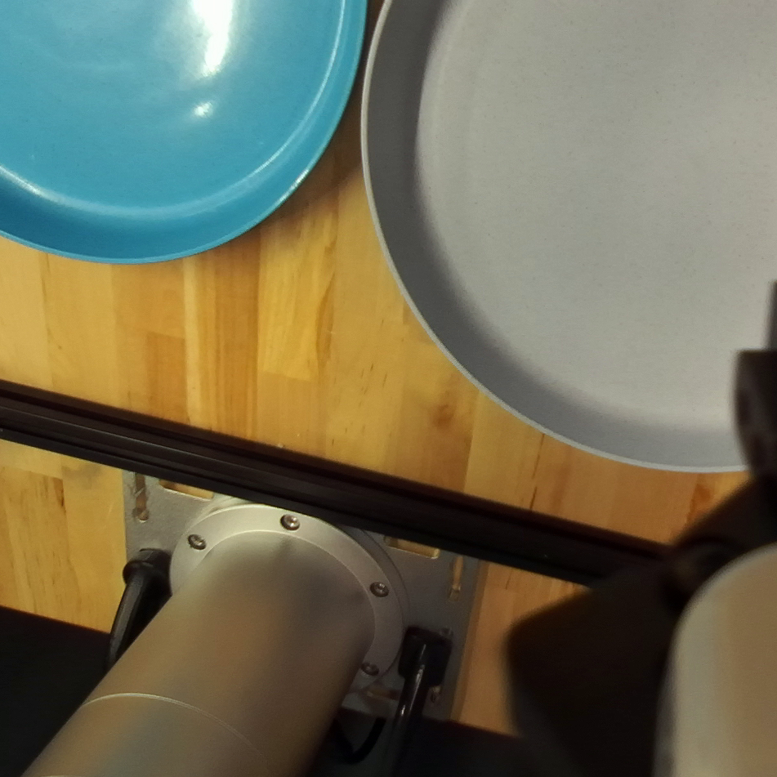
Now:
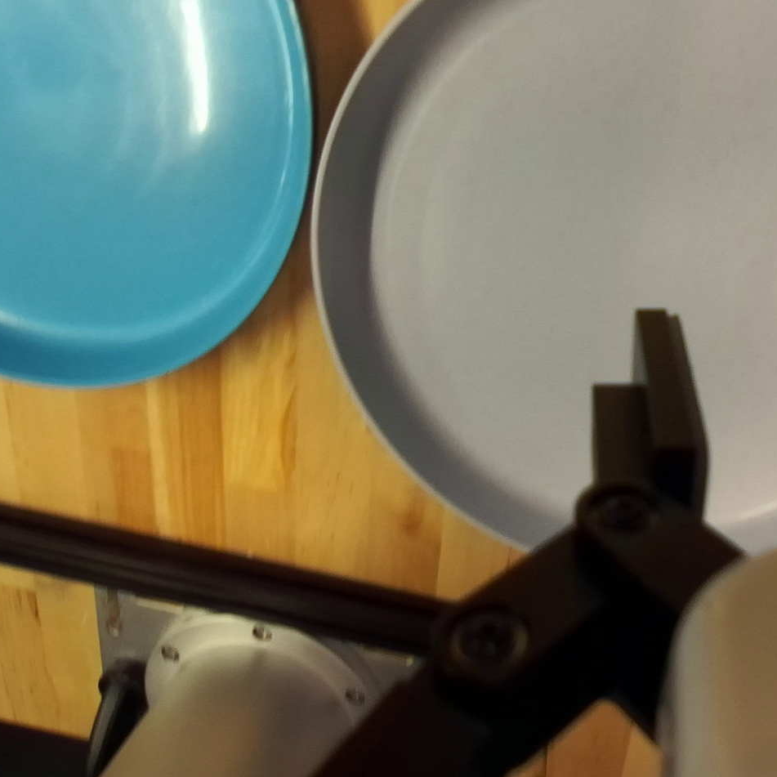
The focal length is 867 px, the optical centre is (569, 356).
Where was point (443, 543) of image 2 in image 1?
[474, 437]
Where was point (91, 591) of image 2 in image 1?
[118, 481]
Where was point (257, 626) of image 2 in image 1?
[286, 514]
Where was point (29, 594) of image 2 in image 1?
[56, 482]
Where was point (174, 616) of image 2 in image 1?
[202, 504]
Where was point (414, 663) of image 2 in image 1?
[444, 558]
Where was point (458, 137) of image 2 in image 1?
[512, 15]
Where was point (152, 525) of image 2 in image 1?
[183, 414]
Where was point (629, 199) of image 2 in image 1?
[680, 85]
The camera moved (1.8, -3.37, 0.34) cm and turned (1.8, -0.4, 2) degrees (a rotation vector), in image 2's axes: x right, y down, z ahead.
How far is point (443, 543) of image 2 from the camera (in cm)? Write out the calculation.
Same point in image 1: (474, 437)
Lens distortion: small
Corrected for the turn = (474, 437) rotated by (-1.8, 0.4, -2) degrees = (483, 468)
Shift in y = 468 - 543 = -75 px
Pixels from centre = 468 - 356 = 112 px
Depth = (focal length * move down - pixels from centre * move ahead) / shift = (867 * (-3.37) - 112 * 0.34) / (-75) = (-2921.79 - 38.08) / (-75) = -2959.87 / (-75) = 39.5 cm
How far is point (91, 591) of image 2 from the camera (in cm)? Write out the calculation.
Same point in image 1: (118, 481)
Lens distortion: small
Corrected for the turn = (118, 481) rotated by (-1.8, 0.4, -2) degrees = (128, 524)
Shift in y = 524 - 591 = -67 px
Pixels from centre = 524 - 356 = 168 px
Depth = (focal length * move down - pixels from centre * move ahead) / shift = (867 * (-3.37) - 168 * 0.34) / (-67) = (-2921.79 - 57.12) / (-67) = -2978.91 / (-67) = 44.5 cm
